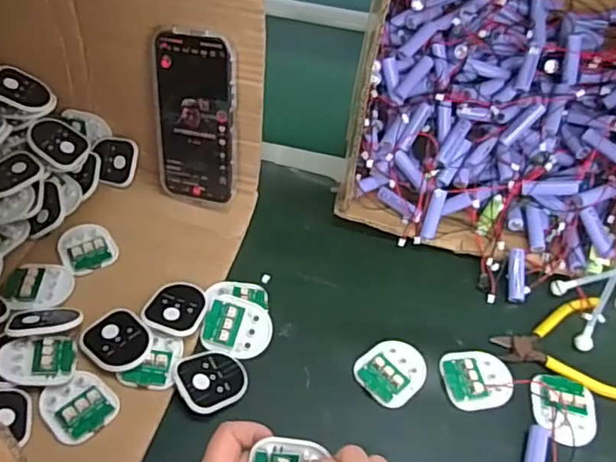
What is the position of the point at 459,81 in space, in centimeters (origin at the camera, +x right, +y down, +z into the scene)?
(15.5, -15.3, 61.2)

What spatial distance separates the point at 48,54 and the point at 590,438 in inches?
23.51

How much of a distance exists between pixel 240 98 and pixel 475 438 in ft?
1.156

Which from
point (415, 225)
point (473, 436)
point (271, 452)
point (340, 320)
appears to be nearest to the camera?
point (271, 452)

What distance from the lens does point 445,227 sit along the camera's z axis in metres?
0.595

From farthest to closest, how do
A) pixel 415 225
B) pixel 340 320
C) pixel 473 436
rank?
pixel 415 225 → pixel 340 320 → pixel 473 436

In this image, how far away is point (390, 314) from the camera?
1.773ft

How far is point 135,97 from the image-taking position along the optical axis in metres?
0.578

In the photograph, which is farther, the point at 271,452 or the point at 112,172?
the point at 112,172

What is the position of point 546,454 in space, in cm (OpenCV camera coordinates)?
(18.2, 17.1, 46.0)

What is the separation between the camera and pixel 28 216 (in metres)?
0.538

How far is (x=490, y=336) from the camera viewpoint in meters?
0.537

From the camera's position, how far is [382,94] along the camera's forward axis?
2.007 feet

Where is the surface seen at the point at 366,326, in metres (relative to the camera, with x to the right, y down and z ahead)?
(0.052, 0.085, 0.529)

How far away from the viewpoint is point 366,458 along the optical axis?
366mm

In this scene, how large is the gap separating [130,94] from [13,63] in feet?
0.422

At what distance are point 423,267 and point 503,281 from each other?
0.074 m

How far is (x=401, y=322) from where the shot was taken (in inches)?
21.07

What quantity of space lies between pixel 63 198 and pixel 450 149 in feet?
1.260

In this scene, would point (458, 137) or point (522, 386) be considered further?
point (458, 137)

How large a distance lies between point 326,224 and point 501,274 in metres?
0.176

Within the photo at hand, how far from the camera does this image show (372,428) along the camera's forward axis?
46.5 centimetres
